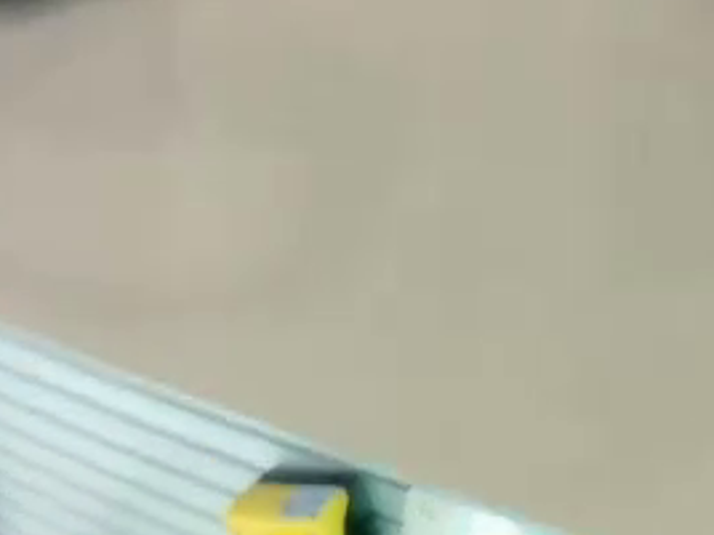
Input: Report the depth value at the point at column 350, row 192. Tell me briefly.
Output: Roughly 35.2 cm from the viewpoint.
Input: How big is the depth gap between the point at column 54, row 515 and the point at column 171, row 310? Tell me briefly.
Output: It's 36.5 cm deeper.
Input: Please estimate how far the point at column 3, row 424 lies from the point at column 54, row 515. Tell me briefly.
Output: approx 8.9 cm
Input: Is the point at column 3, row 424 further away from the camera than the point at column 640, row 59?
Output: yes
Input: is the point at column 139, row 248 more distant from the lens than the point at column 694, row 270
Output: yes
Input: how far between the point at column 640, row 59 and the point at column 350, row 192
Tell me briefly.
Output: Just about 11.8 cm.
